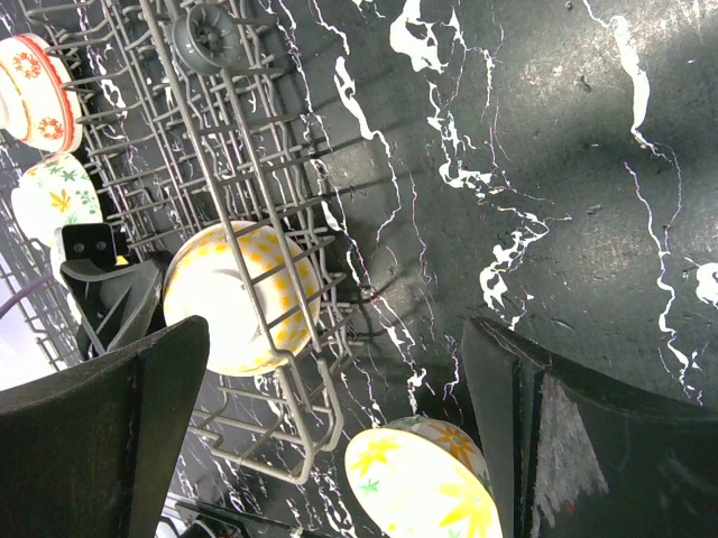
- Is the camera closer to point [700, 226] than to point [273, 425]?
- yes
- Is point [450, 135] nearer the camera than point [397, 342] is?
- yes
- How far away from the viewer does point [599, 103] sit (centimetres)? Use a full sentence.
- The distance from the camera to point [599, 103] is 20.4 cm.
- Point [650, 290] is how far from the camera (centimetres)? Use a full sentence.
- From the viewpoint of this photo, point [650, 290] is 22.3 cm away.
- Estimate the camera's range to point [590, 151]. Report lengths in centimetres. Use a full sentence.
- Point [590, 151] sits 21.4 cm from the camera.
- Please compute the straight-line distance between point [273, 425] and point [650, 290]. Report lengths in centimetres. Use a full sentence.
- Going straight from point [273, 425] to point [650, 290] covers 38.7 cm.
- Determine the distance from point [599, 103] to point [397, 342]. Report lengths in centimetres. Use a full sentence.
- Point [397, 342] lies at a distance from point [599, 103] of about 20.2 cm.
